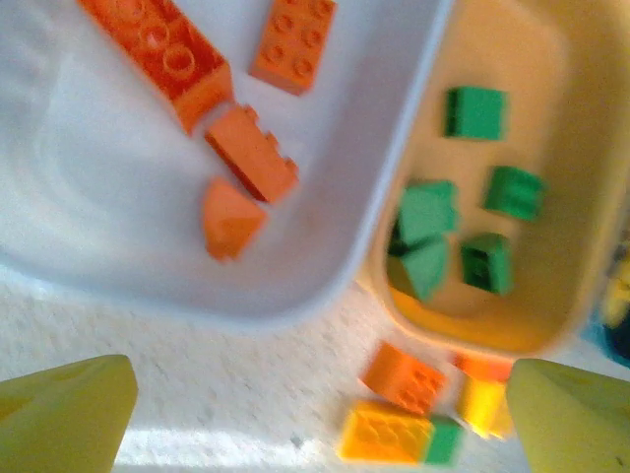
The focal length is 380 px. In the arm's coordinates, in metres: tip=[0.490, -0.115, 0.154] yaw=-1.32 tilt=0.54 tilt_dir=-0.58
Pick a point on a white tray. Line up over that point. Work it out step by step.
White tray: pixel (103, 179)
Spot straight below the gripper: (236, 285)
Gap right in the image ≈ -0.057 m
Gap up in the image ≈ 0.051 m
Image right, in the arm's axes = (cos(yaw), sin(yaw)) = (cos(-1.32), sin(-1.32)) = (0.248, -0.969)
Image up, in the arm's axes = (-sin(yaw), cos(yaw)) = (0.969, 0.248)
Move = gap right × image right + gap up × image up = -0.057 × (0.248, -0.969) + 0.051 × (0.969, 0.248) = (0.035, 0.068) m
New position = tip + move = (0.490, -0.115) + (0.035, 0.068) = (0.525, -0.047) m
Distance to move = √(0.035² + 0.068²) = 0.076 m
Lined up before the move (within 0.02 m)? 0.076 ≥ 0.02, so no
